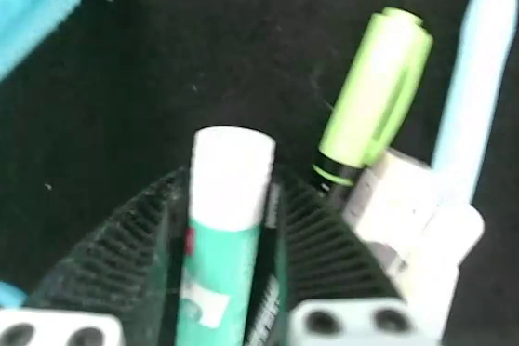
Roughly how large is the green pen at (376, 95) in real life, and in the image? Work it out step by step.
Actual size ≈ 5.0 cm
Edge pixels: (339, 187), (410, 13)
Size in pixels = √((410 - 339)² + (187 - 13)²) = 188 px
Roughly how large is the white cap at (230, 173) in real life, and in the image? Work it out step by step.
Actual size ≈ 2.9 cm
Edge pixels: (224, 230), (236, 127)
Size in pixels = √((236 - 224)² + (230 - 127)²) = 104 px
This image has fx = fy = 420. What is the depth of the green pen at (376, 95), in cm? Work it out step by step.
Depth = focal length × actual size / size in pixels = 420 × 5.0 / 188 = 11.2 cm
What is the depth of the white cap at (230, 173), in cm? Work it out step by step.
Depth = focal length × actual size / size in pixels = 420 × 2.9 / 104 = 11.7 cm
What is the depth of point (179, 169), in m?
0.129
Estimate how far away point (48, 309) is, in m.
0.083
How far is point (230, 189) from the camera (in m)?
0.112
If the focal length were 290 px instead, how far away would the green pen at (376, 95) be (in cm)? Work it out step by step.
Depth = focal length × actual size / size in pixels = 290 × 5.0 / 188 = 7.7 cm
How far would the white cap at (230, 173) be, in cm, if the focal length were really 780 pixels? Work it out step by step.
Depth = focal length × actual size / size in pixels = 780 × 2.9 / 104 = 21.8 cm
